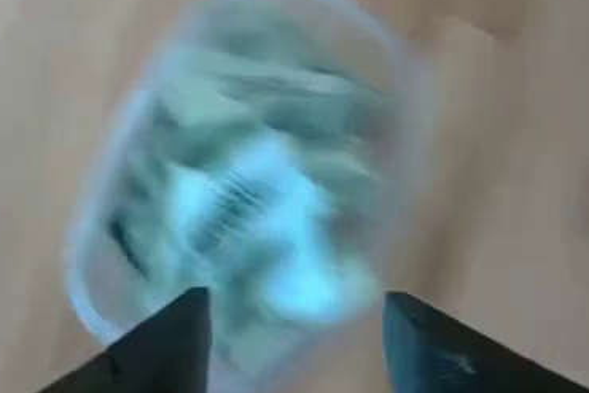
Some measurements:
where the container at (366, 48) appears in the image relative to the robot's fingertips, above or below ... Above.
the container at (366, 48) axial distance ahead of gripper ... 5 inches.
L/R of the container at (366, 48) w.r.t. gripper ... Right.
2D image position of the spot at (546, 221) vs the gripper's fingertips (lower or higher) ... Higher.
